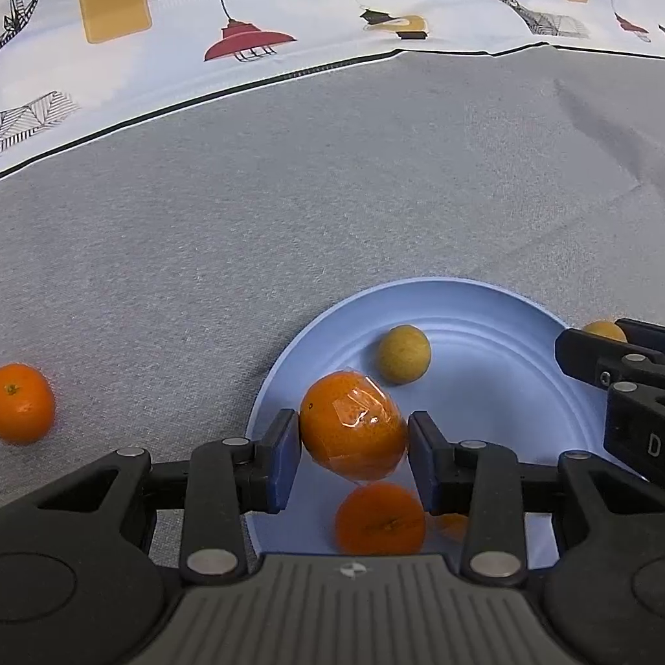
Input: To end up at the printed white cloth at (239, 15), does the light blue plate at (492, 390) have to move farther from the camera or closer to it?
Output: Farther
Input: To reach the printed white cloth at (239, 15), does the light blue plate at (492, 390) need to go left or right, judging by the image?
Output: Left
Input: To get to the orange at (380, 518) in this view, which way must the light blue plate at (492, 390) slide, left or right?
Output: Left
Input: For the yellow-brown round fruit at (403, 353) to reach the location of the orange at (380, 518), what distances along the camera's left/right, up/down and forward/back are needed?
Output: Left by 0.013 metres / down by 0.063 metres / back by 0.049 metres
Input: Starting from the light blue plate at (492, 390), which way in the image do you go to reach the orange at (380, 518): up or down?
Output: Down
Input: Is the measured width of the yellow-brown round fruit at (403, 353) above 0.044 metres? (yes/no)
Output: No
